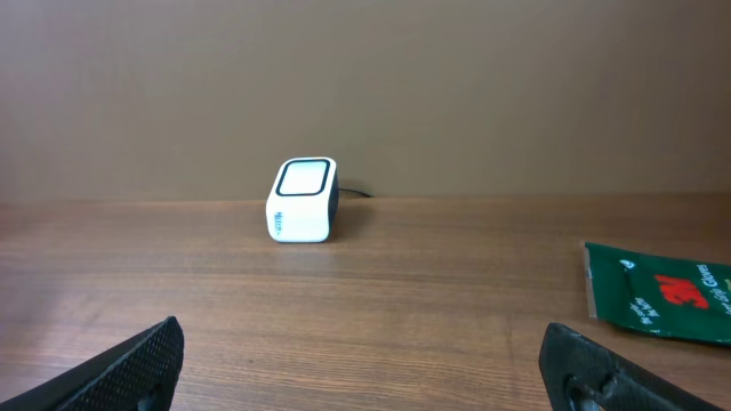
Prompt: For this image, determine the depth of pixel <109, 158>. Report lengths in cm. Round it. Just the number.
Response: 69

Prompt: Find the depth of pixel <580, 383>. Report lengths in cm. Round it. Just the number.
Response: 8

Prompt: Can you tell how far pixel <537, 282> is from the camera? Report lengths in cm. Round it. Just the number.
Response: 40

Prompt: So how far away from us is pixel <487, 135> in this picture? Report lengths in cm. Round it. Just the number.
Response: 56

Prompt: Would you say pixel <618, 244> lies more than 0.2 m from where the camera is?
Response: Yes.

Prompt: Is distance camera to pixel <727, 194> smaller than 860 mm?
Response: Yes.

